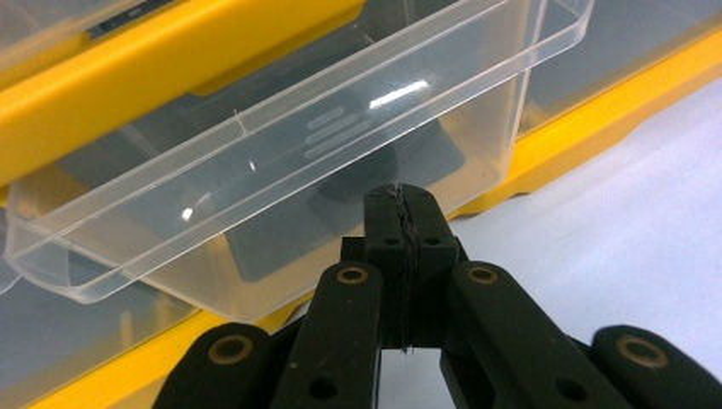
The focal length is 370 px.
Q: Depth estimate for the point at x=455, y=293, please. Use a full sentence.
A: The distance between the lens and the point at x=455, y=293 is 2.8 inches.
Q: Tell me which of the point at x=625, y=62 and the point at x=431, y=60 sits nearer to the lens. Use a full sentence.
A: Looking at the point at x=625, y=62 and the point at x=431, y=60, what sits nearer the lens is the point at x=431, y=60.
Q: distance camera the point at x=693, y=55
Use a full sentence.
A: The camera sees the point at x=693, y=55 at a depth of 5.8 inches.
Q: How far from the point at x=664, y=55 is the point at x=455, y=293? Use a full sentence.
A: The point at x=455, y=293 and the point at x=664, y=55 are 5.8 inches apart.
Q: Give me the depth of the point at x=664, y=55. Use a full sentence.
A: From the look of it, the point at x=664, y=55 is 5.7 inches from the camera.
Q: Is it more than 3 inches from the camera to the point at x=559, y=266? Write 1 for yes and 0 for no.
A: 1
Q: What is the depth value of the point at x=586, y=218? Use a full sentence.
A: Looking through the camera, the point at x=586, y=218 is about 5.8 inches away.
Q: Distance from the point at x=431, y=60 to the point at x=586, y=218? Use a full sentence.
A: The segment joining the point at x=586, y=218 and the point at x=431, y=60 has a length of 4.1 inches.
